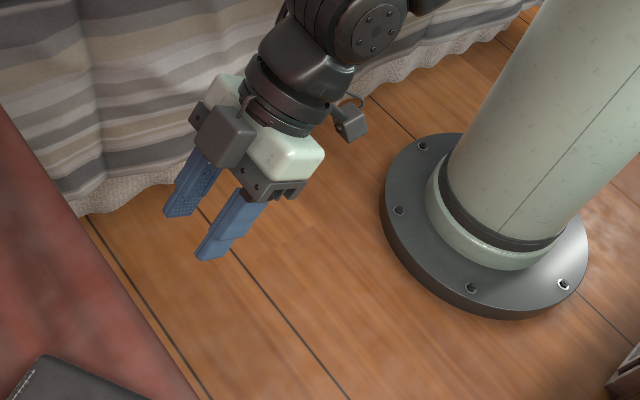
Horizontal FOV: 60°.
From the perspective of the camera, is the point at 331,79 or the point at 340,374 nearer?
the point at 331,79

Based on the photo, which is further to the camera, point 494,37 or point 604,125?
point 494,37

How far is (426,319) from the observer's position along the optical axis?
1.08 meters

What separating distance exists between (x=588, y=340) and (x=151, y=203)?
93.4 cm

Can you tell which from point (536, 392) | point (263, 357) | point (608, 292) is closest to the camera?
point (263, 357)

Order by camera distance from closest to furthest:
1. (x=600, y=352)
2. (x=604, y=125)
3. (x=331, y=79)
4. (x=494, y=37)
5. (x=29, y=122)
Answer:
(x=331, y=79) < (x=29, y=122) < (x=604, y=125) < (x=600, y=352) < (x=494, y=37)

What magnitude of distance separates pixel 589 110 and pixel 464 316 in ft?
1.56

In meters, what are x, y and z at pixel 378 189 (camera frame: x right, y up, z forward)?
(0.133, 0.024, 1.256)

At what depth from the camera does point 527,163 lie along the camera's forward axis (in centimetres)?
93.4

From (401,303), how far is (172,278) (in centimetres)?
44.4

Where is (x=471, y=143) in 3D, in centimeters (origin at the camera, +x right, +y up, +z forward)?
(28.6, 10.7, 104.0)

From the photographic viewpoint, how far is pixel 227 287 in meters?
1.03

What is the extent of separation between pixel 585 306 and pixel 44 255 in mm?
1113

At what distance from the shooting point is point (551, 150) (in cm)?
89.4

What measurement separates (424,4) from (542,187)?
67.3 centimetres

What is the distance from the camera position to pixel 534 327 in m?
1.12

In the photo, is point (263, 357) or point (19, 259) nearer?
point (19, 259)

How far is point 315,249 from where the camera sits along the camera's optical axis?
112.2 cm

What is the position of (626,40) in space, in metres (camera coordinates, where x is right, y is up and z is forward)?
(0.408, 0.213, 0.734)

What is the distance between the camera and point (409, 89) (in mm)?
1496

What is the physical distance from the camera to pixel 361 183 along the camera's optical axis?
125.6cm

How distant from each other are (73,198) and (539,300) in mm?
889

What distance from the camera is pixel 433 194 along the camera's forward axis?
1.16 meters
